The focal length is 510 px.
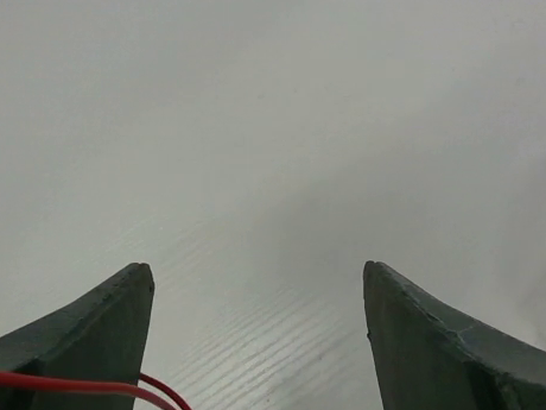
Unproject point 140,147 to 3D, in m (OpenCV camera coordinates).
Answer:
(-0.084, -0.036, 0.325)

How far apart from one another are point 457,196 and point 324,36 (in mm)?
137

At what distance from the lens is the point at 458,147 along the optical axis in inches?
11.39

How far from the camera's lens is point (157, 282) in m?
0.29

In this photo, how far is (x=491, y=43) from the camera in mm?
313

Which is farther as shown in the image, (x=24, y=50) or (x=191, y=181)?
(x=24, y=50)

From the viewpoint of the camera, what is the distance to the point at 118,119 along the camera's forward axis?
1.106 ft

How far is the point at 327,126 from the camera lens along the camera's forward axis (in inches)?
12.14

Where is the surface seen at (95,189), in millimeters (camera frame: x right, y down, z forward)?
(-111, -10, 319)

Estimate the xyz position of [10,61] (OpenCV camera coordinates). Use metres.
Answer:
(-0.195, -0.107, 0.376)

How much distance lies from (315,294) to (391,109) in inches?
4.70

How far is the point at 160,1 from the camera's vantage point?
0.37 m

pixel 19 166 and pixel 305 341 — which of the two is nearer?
pixel 305 341

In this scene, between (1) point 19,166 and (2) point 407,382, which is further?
(1) point 19,166

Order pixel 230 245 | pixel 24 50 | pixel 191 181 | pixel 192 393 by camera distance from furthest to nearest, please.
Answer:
pixel 24 50, pixel 191 181, pixel 230 245, pixel 192 393

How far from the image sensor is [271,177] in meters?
0.30

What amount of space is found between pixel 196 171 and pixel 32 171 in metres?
0.11

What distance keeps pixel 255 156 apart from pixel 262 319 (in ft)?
0.32

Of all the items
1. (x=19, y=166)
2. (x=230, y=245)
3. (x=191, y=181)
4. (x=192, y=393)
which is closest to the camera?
(x=192, y=393)

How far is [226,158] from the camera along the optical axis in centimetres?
31.2

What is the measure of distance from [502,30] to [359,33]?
3.39 inches

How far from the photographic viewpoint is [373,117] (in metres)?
0.31

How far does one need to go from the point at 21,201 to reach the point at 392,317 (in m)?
0.28
